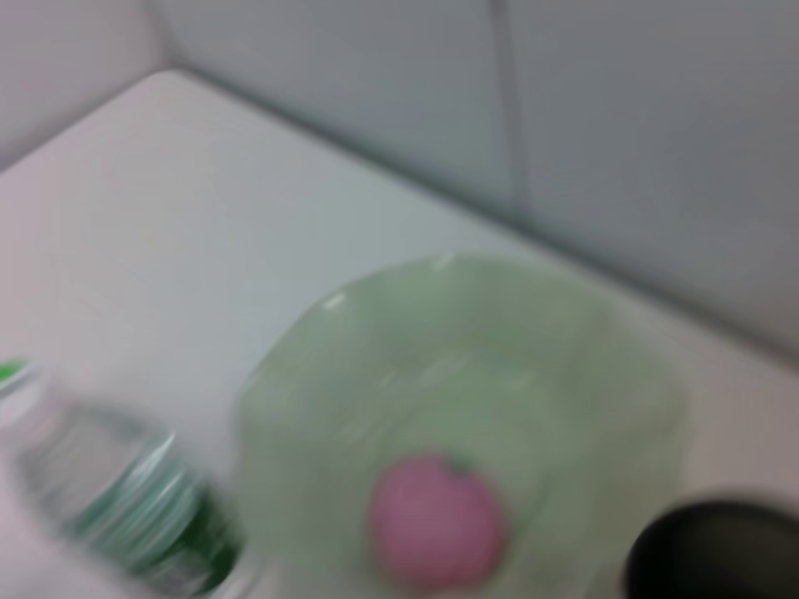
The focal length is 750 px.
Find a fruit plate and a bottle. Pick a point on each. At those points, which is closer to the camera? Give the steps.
Fruit plate: at (487, 361), depth ≈ 43.2 cm
Bottle: at (104, 474), depth ≈ 29.1 cm
Comparison: 29.1 < 43.2
Closer: bottle
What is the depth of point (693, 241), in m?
0.426
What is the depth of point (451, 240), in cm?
50.6
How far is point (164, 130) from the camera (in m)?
0.658
